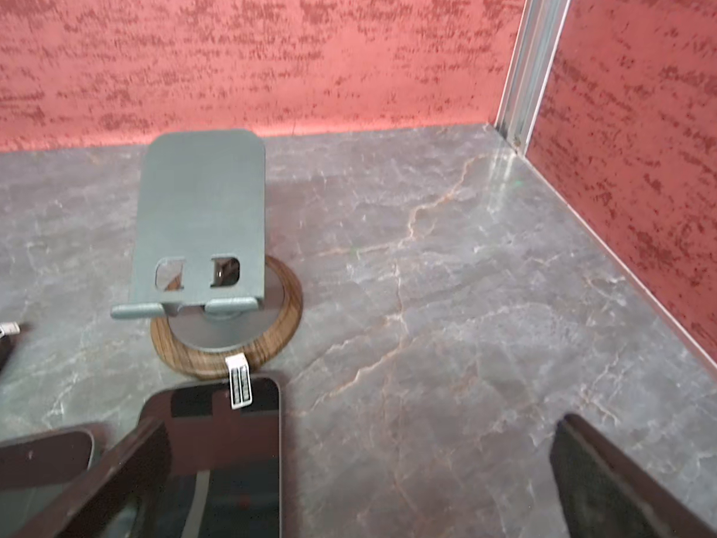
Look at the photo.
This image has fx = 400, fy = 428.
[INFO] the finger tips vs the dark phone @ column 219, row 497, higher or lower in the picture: higher
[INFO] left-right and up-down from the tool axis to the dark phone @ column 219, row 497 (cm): 5.9 to the left, then 9.6 down
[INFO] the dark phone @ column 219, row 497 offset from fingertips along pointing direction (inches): 1.7
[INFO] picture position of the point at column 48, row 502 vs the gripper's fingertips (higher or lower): lower
